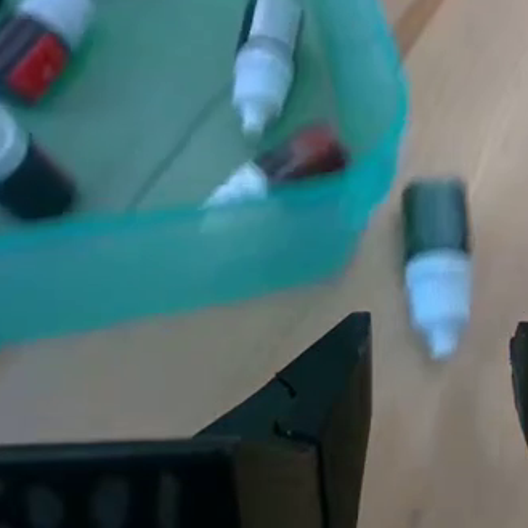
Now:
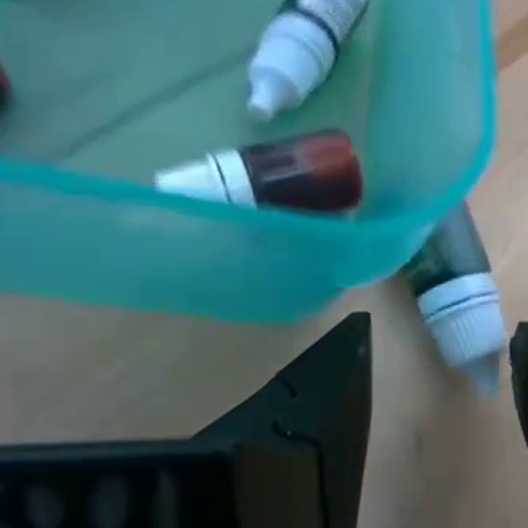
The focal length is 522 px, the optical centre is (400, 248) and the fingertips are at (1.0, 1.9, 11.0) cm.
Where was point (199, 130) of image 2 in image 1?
[216, 160]
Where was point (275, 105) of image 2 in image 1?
[262, 120]
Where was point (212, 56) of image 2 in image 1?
[202, 101]
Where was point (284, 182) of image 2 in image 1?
[293, 172]
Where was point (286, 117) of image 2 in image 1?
[275, 126]
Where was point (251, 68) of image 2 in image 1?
[234, 99]
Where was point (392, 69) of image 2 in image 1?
[340, 57]
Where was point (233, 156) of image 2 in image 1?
[246, 169]
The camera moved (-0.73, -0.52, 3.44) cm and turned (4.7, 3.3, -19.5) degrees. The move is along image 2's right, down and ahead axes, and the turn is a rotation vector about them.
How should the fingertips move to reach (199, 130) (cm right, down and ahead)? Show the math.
Match in image 1: (216, 160)
Lens distortion: small
With the camera's turn undone = (216, 160) rotated by (-4.7, -3.3, 19.5) degrees = (218, 140)
Disparity in x = 218 - 199 = 19 px
Pixels from centre = 218 - 400 = -182 px
Depth = (focal length * move right - pixels from centre * move ahead) / disparity = (522 * (-0.73) - (-182) * 3.44) / 19 = (-381.06 - (-626.08)) / 19 = 245.02 / 19 = 12.9 cm
Right of the camera = (x - centre x) * depth / focal length = (199 - 400) * 12.9 / 522 = -5.0 cm
Down from the camera = (y - centre y) * depth / focal length = (130 - 248) * 12.9 / 522 = -2.9 cm
Offset = (right, down, depth) - fingertips = (-5.0, -2.9, 12.9) - (1.0, 1.9, 11.0) = (-6.0, -4.8, 1.9) cm
Between the fingers? no
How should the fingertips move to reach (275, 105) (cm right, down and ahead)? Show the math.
Match in image 1: (262, 120)
Lens distortion: small
With the camera's turn undone = (262, 120) rotated by (-4.7, -3.3, 19.5) degrees = (277, 119)
Disparity in y = 119 - 105 = 14 px
Pixels from centre = 119 - 248 = -129 px
Depth = (focal length * move down - pixels from centre * move ahead) / disparity = (522 * (-0.52) - (-129) * 3.44) / 14 = (-271.44 - (-443.76)) / 14 = 172.32 / 14 = 12.3 cm
Right of the camera = (x - centre x) * depth / focal length = (275 - 400) * 12.3 / 522 = -2.9 cm
Down from the camera = (y - centre y) * depth / focal length = (105 - 248) * 12.3 / 522 = -3.4 cm
Offset = (right, down, depth) - fingertips = (-2.9, -3.4, 12.3) - (1.0, 1.9, 11.0) = (-3.9, -5.3, 1.3) cm
Between the fingers? no
